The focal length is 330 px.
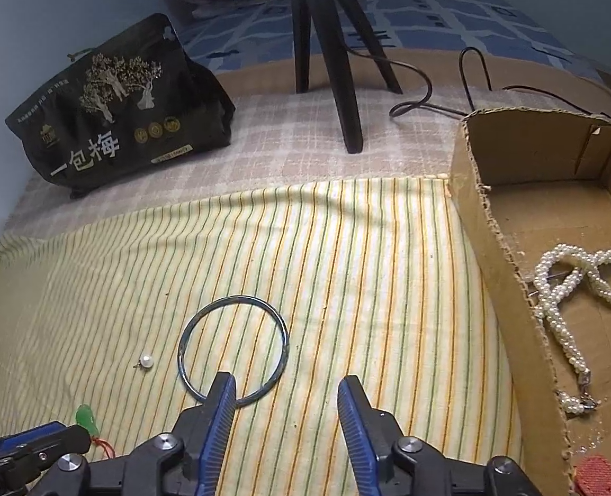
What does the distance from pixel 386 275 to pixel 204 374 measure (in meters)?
0.123

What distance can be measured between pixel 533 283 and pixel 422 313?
0.244 feet

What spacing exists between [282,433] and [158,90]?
0.289 meters

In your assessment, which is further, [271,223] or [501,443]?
[271,223]

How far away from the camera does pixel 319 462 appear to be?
13.7 cm

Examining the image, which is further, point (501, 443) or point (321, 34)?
point (321, 34)

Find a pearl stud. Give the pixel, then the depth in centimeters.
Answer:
(146, 362), 18.7 centimeters

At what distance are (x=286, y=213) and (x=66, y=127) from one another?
0.866ft

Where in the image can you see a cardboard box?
(481,209)

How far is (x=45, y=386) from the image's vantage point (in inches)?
7.54

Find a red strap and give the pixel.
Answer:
(608, 494)

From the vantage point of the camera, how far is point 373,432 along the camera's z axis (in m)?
0.077

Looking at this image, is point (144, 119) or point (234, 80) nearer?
point (144, 119)

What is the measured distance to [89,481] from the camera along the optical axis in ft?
0.163

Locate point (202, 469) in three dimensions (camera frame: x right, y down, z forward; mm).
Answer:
(-24, 51, 61)

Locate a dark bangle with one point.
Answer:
(235, 300)

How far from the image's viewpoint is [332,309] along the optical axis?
7.28 inches

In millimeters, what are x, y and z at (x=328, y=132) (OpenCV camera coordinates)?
(22, -106, 285)

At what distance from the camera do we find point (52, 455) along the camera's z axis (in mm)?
110

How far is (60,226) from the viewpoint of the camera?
1.014ft

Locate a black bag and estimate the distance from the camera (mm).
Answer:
(121, 124), 271 mm

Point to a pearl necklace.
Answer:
[549,310]

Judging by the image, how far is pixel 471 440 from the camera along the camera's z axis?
12.7 cm
